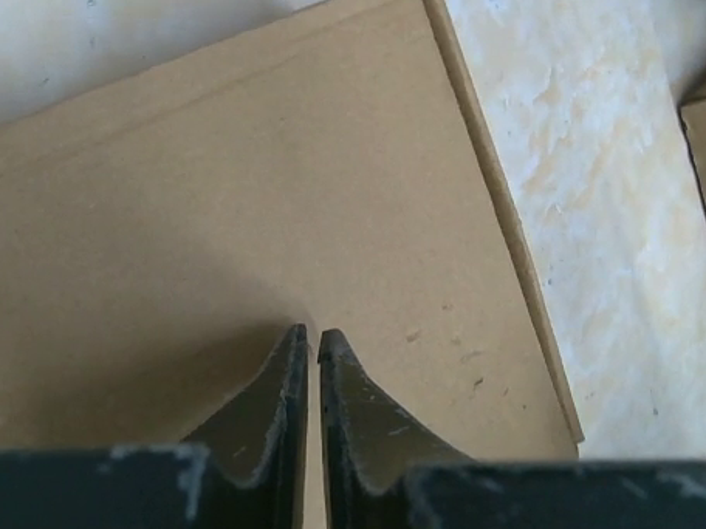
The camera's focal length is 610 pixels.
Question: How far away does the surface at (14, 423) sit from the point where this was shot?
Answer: around 12.4 cm

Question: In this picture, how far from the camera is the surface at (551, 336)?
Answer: around 21.0 cm

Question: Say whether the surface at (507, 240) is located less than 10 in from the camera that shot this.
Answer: yes

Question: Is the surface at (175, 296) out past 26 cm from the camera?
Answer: no

